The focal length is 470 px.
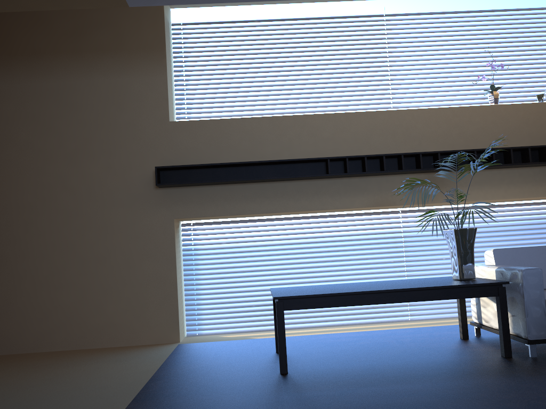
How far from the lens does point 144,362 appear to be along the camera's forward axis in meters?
4.39

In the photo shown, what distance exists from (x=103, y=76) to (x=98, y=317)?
9.11 ft

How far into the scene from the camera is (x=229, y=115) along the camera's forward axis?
19.3ft

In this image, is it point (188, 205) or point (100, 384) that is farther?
point (188, 205)

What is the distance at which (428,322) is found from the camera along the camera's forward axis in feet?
18.3

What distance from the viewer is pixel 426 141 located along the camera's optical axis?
558 centimetres

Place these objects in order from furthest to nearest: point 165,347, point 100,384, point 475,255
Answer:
1. point 475,255
2. point 165,347
3. point 100,384

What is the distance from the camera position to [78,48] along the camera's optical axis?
217 inches

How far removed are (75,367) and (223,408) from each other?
207 cm

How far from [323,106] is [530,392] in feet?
13.2

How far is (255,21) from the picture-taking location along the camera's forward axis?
5.97 metres

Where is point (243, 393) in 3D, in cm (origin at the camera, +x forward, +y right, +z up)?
(326, -20, -122)

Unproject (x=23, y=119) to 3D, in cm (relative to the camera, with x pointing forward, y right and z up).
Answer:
(543, -286, 113)

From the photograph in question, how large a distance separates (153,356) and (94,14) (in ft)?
13.0

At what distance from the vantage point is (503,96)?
6039 mm

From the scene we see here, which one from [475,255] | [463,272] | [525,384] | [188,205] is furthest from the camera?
[475,255]

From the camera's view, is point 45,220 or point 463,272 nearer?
point 463,272

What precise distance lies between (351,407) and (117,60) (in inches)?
182

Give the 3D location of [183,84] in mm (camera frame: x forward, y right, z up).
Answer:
(5884, -1118, 1645)

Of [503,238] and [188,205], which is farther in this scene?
[503,238]

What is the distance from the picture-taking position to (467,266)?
4.14 metres

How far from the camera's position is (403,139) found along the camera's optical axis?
5.57m

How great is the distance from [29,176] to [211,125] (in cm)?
215
